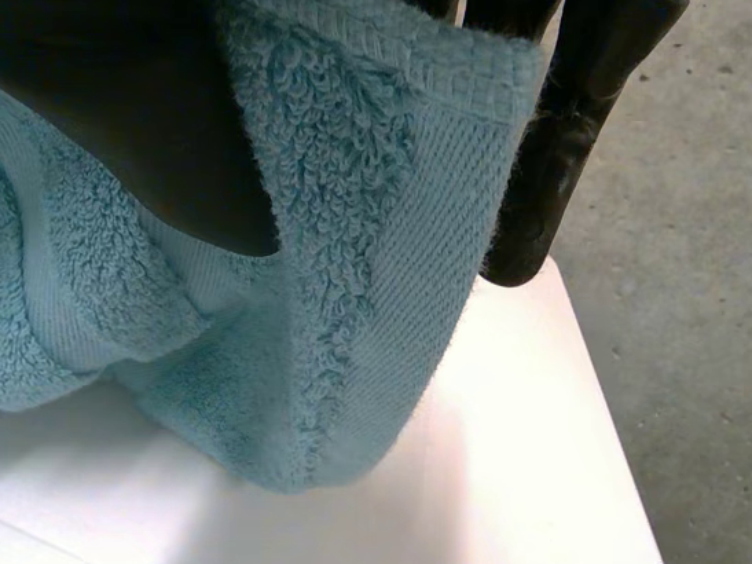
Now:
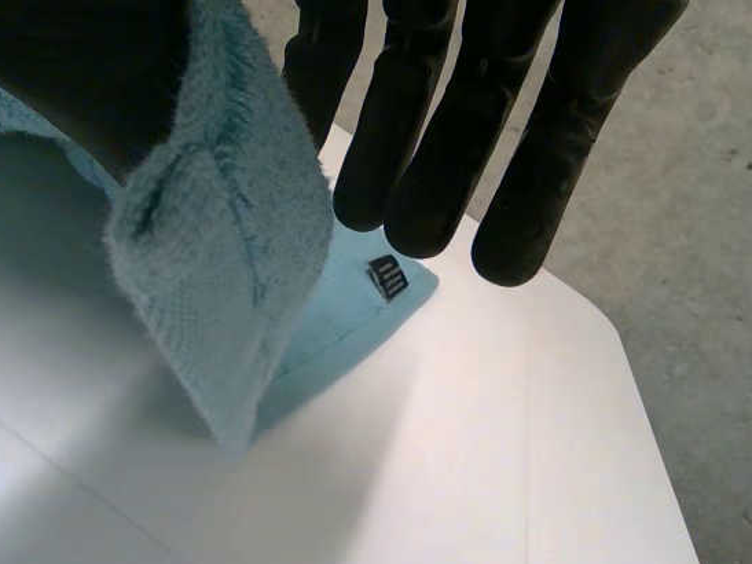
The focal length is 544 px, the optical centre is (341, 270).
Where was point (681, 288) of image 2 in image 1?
[609, 208]
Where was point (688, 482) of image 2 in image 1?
[663, 395]
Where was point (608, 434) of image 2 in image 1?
[531, 358]
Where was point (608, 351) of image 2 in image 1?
[542, 283]
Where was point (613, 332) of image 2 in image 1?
[551, 264]
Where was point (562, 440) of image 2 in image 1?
[476, 372]
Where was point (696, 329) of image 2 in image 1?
[633, 245]
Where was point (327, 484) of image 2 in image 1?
[194, 448]
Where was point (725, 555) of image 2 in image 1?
[714, 457]
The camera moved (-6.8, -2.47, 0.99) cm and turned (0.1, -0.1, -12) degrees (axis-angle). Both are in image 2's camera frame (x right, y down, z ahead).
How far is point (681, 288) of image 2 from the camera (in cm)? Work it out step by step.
Same point in image 1: (609, 208)
Lens distortion: small
With the camera's turn undone = (609, 208) rotated by (-0.1, 0.1, 12) degrees = (617, 266)
Parallax in x = 617 − 681 = -64 px
Pixels from centre = 617 − 341 = 276 px
Depth = (focal length × move right − pixels from centre × move ahead) ÷ parallax = (544 × (-6.8) − 276 × 0.99) ÷ (-64) = (-3699.2 − 273.24) ÷ (-64) = -3972.44 ÷ (-64) = 62.1 cm
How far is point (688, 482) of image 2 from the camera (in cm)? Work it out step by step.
Same point in image 1: (663, 395)
Lens distortion: small
With the camera's turn undone = (663, 395) rotated by (-0.1, 0.1, 12) degrees = (631, 461)
Parallax in x = 631 − 688 = -57 px
Pixels from centre = 631 − 341 = 290 px
Depth = (focal length × move right − pixels from centre × move ahead) ÷ parallax = (544 × (-6.8) − 290 × 0.99) ÷ (-57) = (-3699.2 − 287.1) ÷ (-57) = -3986.3 ÷ (-57) = 69.9 cm
